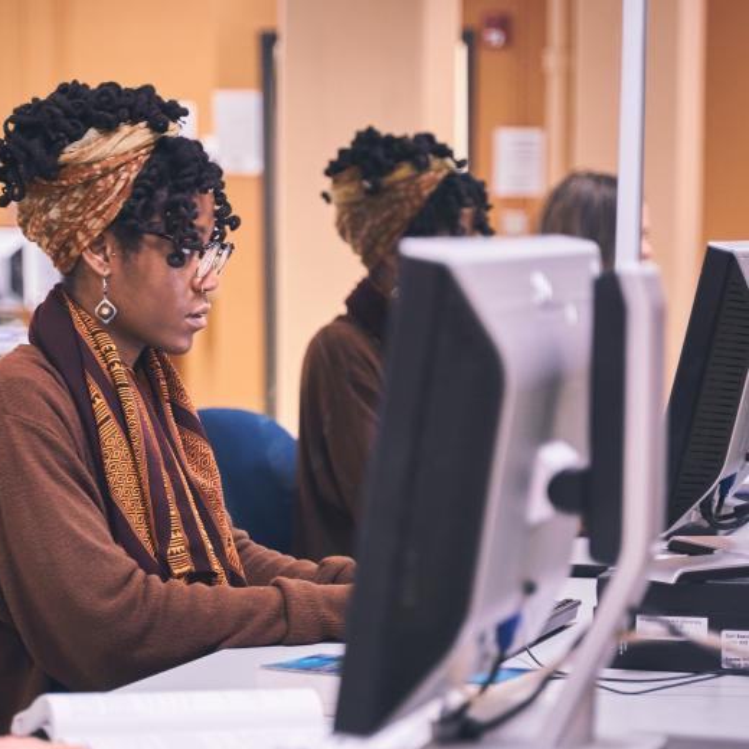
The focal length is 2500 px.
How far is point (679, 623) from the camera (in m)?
3.032
